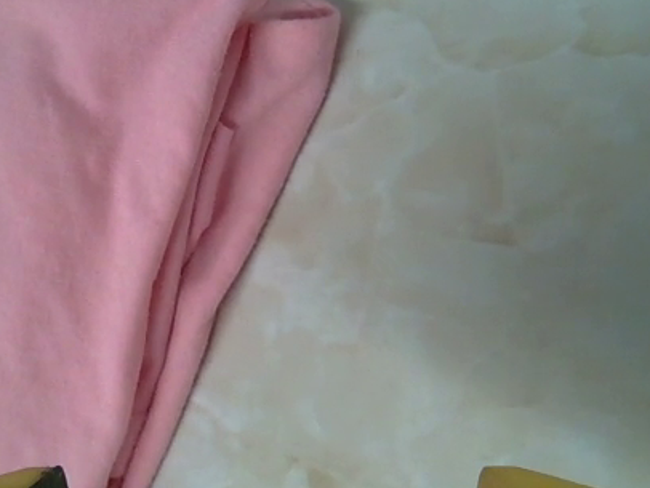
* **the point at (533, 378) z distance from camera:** 13.2 centimetres
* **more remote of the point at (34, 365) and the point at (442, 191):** The point at (34, 365)
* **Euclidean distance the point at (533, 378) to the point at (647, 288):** 2.8 centimetres
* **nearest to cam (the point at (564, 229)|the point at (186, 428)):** The point at (564, 229)
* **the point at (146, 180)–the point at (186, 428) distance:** 8.0 centimetres
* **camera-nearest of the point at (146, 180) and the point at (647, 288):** The point at (647, 288)
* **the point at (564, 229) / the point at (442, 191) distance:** 3.1 centimetres
